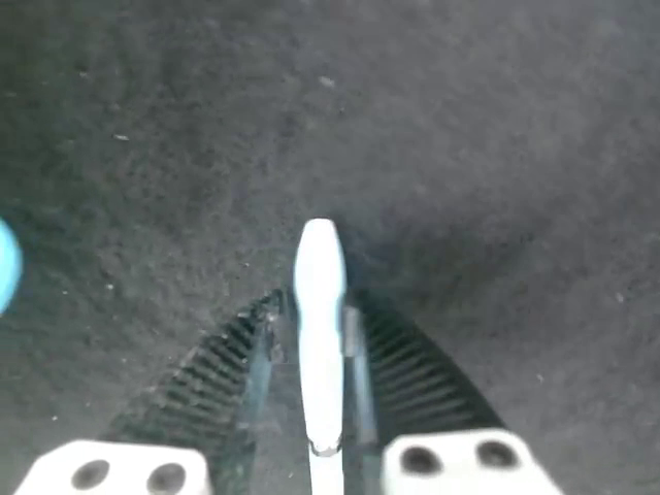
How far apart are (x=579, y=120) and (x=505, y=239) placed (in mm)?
31

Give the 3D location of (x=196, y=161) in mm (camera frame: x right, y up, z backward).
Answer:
(-31, 20, -113)

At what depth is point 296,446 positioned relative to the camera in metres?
0.162

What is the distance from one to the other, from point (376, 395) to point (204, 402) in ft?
0.111

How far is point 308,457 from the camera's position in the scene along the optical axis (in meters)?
0.162

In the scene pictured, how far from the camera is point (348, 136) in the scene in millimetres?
107

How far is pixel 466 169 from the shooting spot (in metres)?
0.108

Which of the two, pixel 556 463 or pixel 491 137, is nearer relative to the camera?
pixel 491 137

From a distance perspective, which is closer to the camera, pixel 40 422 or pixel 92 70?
pixel 92 70

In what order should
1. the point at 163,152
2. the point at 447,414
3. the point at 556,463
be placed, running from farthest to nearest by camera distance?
the point at 556,463 > the point at 163,152 > the point at 447,414

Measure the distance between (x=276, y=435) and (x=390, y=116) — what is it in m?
0.114

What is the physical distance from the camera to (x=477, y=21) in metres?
0.093

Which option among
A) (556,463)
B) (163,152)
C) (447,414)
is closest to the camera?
(447,414)

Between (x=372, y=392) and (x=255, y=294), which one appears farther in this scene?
(x=255, y=294)

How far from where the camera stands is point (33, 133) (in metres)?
0.114

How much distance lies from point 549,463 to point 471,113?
0.395 ft

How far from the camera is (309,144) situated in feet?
0.357

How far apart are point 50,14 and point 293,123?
2.22 inches

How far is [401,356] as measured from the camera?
0.102 m

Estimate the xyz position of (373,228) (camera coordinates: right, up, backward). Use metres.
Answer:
(0.012, 0.003, -0.118)

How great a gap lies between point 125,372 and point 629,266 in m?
0.149

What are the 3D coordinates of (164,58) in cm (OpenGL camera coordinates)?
(-3.5, 4.0, -10.2)

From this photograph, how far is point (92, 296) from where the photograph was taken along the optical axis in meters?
0.138
